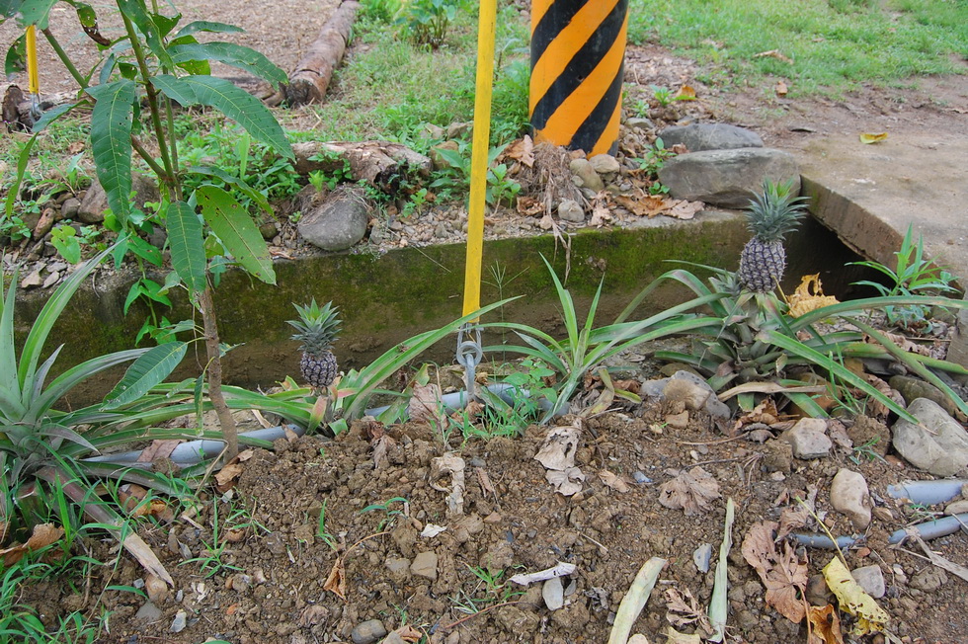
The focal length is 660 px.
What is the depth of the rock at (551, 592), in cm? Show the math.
Edge pixels: (553, 577), (553, 611)
Physical size ≈ 7.9 cm
Size in pixels = 611 - 577 = 34 px
Depth = focal length × physical size / size in pixels = 660 × 7.9 / 34 = 153.4 cm
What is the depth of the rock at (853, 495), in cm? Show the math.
Edge pixels: (856, 472), (856, 528)
Physical size ≈ 14.7 cm
Size in pixels = 528 - 472 = 56 px
Depth = focal length × physical size / size in pixels = 660 × 14.7 / 56 = 173.2 cm
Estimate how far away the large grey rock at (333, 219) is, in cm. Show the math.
Edge pixels: (300, 238), (357, 190)
Physical size ≈ 30.9 cm
Size in pixels = √((357 - 300)² + (238 - 190)²) = 75 px
Depth = focal length × physical size / size in pixels = 660 × 30.9 / 75 = 271.9 cm
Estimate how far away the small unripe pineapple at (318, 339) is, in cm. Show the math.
Edge pixels: (330, 301), (321, 390)
Physical size ≈ 27.1 cm
Size in pixels = √((330 - 321)² + (390 - 301)²) = 89 px
Depth = focal length × physical size / size in pixels = 660 × 27.1 / 89 = 201.0 cm
